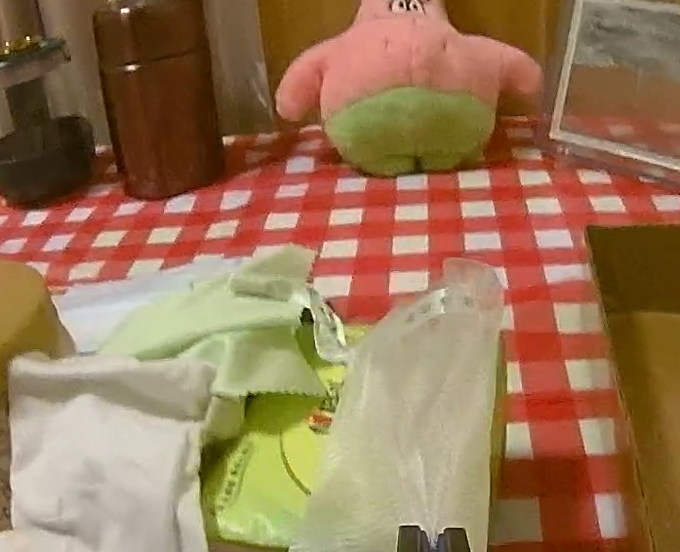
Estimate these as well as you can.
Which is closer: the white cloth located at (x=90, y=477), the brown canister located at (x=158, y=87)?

The white cloth, it seems.

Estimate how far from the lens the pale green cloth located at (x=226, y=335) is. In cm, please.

About 27.8 cm.

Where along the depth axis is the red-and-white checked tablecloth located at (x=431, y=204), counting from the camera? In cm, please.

The red-and-white checked tablecloth located at (x=431, y=204) sits about 60.4 cm away.

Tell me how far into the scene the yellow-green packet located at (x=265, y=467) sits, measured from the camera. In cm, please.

Maybe 25.0 cm.

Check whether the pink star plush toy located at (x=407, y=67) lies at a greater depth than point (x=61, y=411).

Yes.

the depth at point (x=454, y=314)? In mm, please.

I'd say 207 mm.

